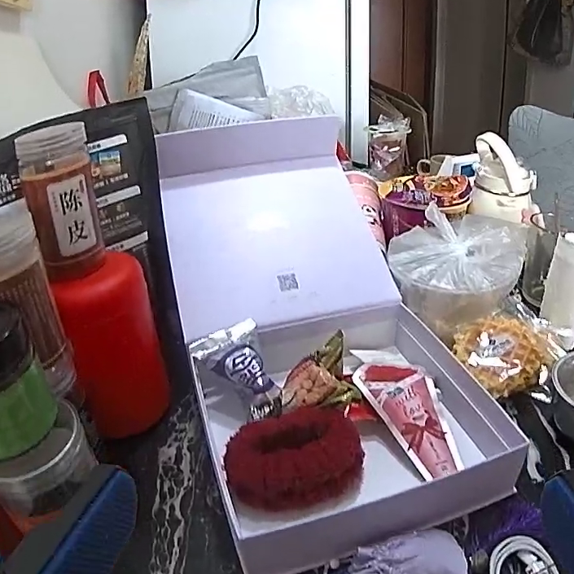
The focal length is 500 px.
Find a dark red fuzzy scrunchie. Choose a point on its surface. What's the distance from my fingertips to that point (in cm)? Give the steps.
Where the fingertips would meet: at (332, 455), depth ≈ 13.1 cm
Dark red fuzzy scrunchie: at (295, 457), depth ≈ 34.5 cm
Forward = object depth - fingertip depth = 34.5 - 13.1 = 21.4 cm
Right of the fingertips ≈ -2.7 cm
Down from the fingertips ≈ 5.9 cm
Straight-line distance = √(forward² + right² + down²) = √(21.4² + (-2.7)² + 5.9²) = 22.4 cm
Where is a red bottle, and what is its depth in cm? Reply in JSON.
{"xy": [112, 336], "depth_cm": 36.9}
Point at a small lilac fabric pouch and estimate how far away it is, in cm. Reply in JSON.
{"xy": [405, 566], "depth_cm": 28.6}
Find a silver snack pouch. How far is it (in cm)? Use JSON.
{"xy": [238, 365], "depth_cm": 42.1}
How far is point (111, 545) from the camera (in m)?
0.094
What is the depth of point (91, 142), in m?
0.415
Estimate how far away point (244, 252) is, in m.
0.505
